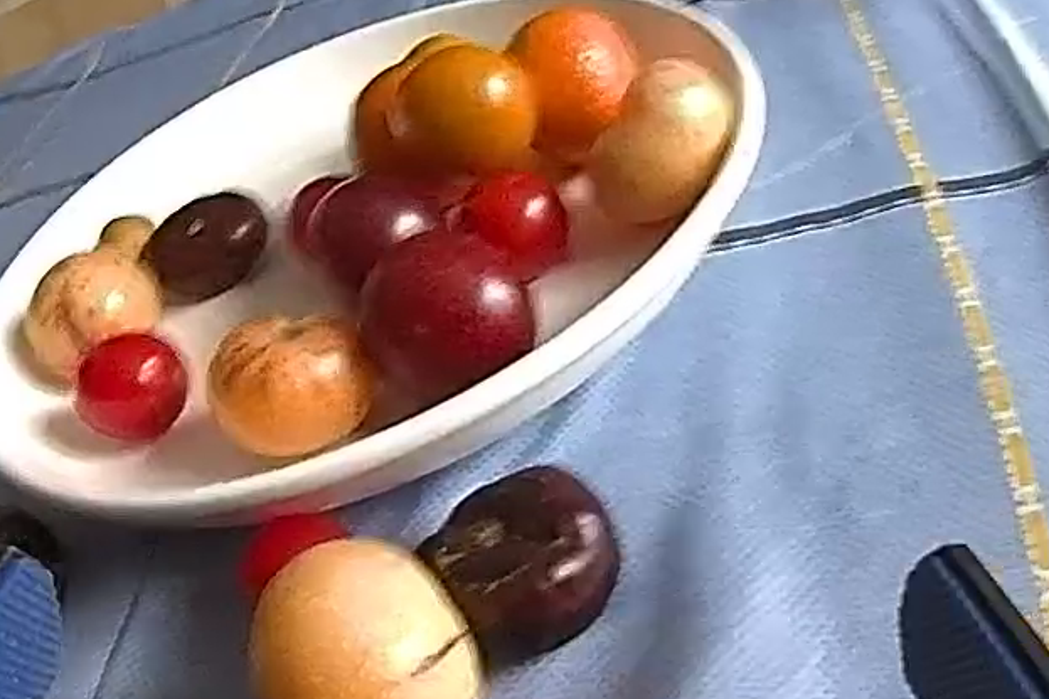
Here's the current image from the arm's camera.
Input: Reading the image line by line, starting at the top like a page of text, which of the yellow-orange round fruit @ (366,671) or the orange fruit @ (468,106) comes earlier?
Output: the orange fruit
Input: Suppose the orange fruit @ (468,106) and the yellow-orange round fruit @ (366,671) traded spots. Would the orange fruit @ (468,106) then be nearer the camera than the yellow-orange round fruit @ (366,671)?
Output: yes
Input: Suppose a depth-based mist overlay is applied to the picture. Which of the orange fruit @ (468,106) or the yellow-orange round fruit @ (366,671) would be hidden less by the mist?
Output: the yellow-orange round fruit
